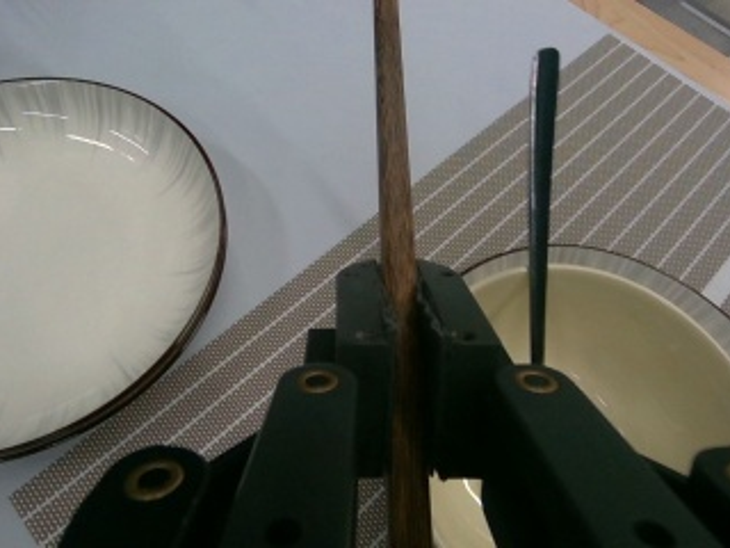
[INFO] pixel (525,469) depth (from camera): 2.4 inches.
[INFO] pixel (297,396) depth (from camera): 2.6 inches.
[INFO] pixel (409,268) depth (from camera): 4.1 inches.
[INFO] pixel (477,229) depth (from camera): 10.9 inches.
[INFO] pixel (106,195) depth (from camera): 9.6 inches.
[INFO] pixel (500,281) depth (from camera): 7.1 inches.
